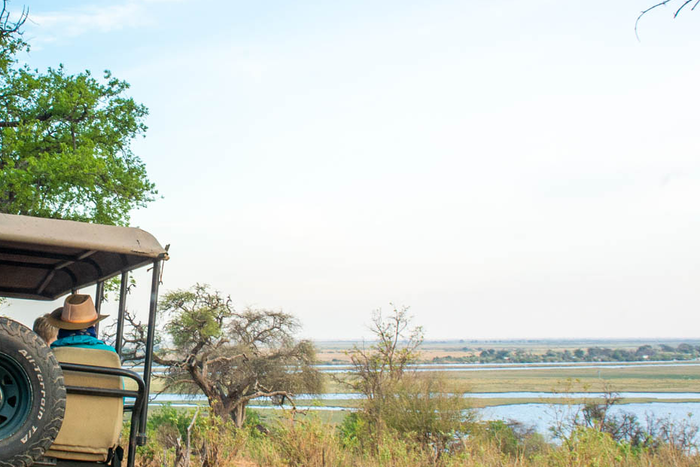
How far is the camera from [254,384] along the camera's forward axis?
102ft

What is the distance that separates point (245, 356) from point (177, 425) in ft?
46.4

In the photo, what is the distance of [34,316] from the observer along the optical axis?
7421 mm

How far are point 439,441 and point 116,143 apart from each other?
10.8 meters

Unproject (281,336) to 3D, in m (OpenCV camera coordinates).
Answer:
(-2.45, 3.64, 31.79)

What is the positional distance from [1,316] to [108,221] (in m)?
11.2

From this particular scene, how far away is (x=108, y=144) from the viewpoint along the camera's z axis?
16565 mm

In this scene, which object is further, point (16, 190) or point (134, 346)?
point (134, 346)

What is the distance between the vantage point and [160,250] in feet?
17.5

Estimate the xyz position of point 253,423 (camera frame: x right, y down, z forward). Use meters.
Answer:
(-2.71, 5.28, 24.82)

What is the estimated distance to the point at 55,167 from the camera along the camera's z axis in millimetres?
14331

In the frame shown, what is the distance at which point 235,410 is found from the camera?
30.8 metres

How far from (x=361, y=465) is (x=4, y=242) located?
12699 mm

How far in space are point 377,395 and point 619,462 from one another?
1158 cm

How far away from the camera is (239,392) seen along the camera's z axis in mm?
31167

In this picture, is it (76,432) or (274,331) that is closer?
(76,432)

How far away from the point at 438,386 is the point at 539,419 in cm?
2737

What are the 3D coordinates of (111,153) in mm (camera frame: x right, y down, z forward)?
(-4478, -1507, 16497)

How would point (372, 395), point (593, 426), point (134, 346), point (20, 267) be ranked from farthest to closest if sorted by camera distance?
point (134, 346) > point (372, 395) > point (593, 426) > point (20, 267)

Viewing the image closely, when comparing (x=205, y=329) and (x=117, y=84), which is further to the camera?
(x=205, y=329)

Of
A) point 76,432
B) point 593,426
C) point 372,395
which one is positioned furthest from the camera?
point 372,395

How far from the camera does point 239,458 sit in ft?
61.9

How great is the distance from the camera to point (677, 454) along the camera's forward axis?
12.7 meters
